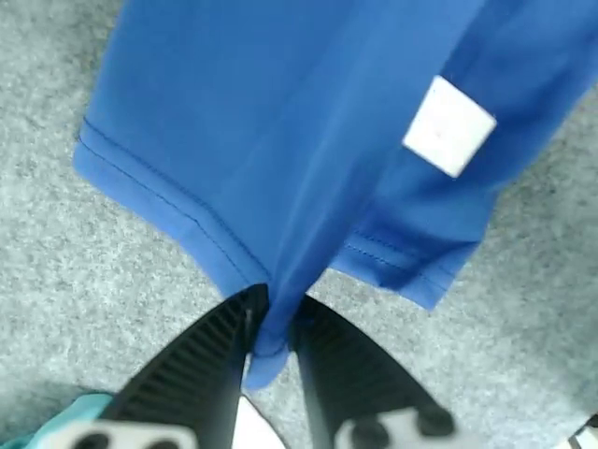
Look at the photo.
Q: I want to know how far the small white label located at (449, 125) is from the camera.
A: About 16.1cm.
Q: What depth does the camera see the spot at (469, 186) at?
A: About 17.3cm.
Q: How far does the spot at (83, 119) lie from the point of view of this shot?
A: About 16.6cm.
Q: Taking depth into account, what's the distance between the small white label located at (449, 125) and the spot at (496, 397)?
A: About 14.4cm.
